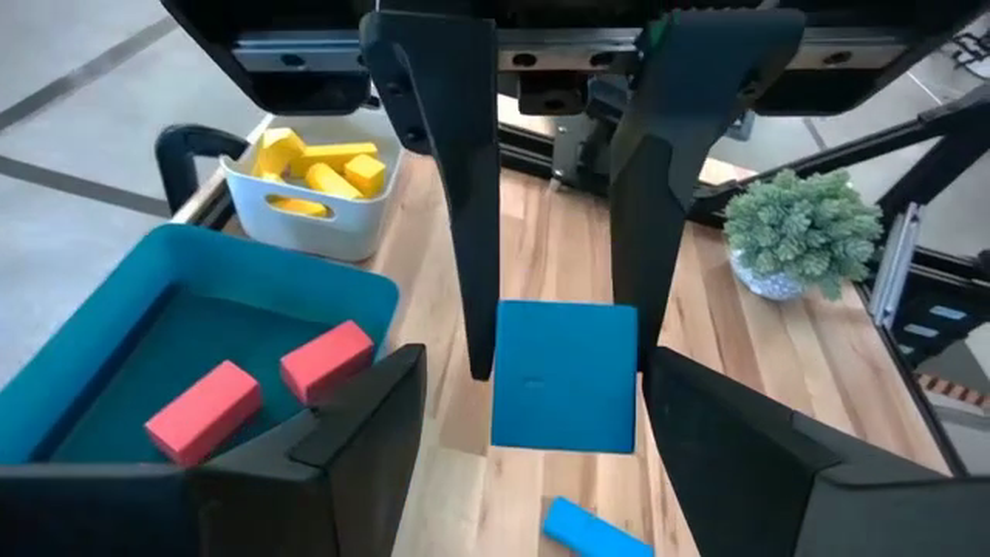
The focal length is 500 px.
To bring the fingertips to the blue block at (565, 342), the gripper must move 0.4 cm to the right, 0.6 cm up and 0.1 cm forward.
